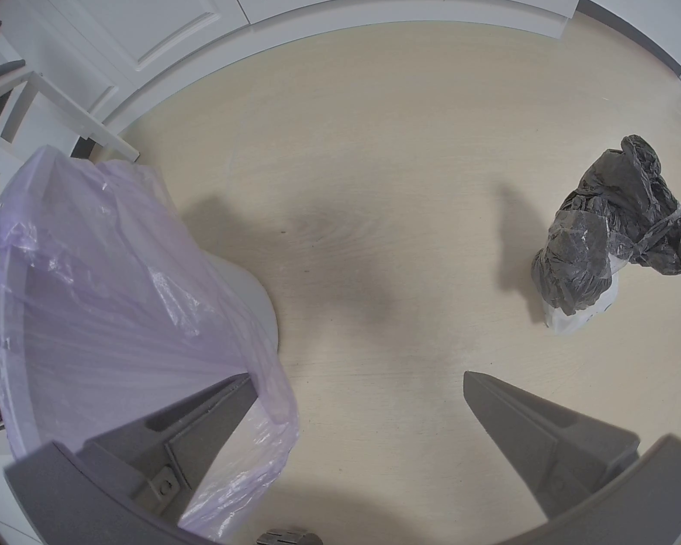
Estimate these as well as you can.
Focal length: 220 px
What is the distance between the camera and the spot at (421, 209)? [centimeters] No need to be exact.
Approximately 25 cm.

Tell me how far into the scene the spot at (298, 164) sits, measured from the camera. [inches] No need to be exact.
About 12 in from the camera.

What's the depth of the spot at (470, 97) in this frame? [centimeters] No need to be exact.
Roughly 26 cm.

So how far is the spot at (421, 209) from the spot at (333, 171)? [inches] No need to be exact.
They're about 5 in apart.

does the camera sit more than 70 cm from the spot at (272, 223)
No.

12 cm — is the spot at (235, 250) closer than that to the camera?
No.

